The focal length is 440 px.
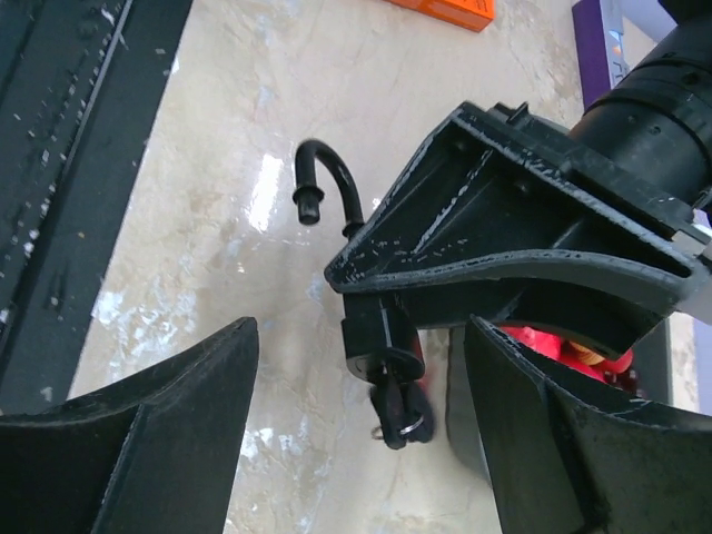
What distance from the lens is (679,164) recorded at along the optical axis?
6.24 inches

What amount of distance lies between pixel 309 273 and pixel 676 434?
0.999 ft

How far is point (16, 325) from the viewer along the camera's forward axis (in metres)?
0.25

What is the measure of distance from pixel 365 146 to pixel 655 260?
0.29 meters

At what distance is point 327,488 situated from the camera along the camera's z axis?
0.32 metres

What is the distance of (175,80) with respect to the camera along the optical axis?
0.32m

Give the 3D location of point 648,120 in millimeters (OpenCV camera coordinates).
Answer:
(105, -57, 161)

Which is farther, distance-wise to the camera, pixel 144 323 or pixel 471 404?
pixel 471 404

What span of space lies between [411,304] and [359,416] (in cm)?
15.9

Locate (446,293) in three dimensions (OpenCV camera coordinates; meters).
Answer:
(0.040, 0.009, 0.214)

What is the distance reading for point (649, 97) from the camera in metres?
0.16

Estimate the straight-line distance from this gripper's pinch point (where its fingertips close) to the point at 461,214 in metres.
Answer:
0.06

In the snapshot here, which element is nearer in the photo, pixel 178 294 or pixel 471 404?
pixel 178 294

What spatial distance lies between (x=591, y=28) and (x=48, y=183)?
63.8cm

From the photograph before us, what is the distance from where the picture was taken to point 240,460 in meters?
0.29

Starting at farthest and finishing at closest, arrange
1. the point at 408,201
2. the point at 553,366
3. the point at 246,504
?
the point at 246,504 → the point at 408,201 → the point at 553,366

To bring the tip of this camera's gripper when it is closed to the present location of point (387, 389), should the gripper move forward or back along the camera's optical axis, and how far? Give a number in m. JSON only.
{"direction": "forward", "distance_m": 0.019}

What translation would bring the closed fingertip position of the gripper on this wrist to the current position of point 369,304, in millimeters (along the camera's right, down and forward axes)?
(3, -6, 22)

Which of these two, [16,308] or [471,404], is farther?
[471,404]

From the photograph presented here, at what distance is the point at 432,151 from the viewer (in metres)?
0.17

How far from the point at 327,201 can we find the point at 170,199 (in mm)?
120

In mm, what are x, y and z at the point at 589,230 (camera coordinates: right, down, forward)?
(73, -14, 142)

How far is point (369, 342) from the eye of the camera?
0.17 metres

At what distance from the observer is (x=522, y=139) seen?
15.0 cm

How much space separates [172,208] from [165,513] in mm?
258

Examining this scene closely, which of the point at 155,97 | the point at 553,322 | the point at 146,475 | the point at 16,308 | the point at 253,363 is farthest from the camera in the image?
the point at 155,97

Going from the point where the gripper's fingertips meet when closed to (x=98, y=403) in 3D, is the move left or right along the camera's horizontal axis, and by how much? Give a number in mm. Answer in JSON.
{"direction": "left", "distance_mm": 45}
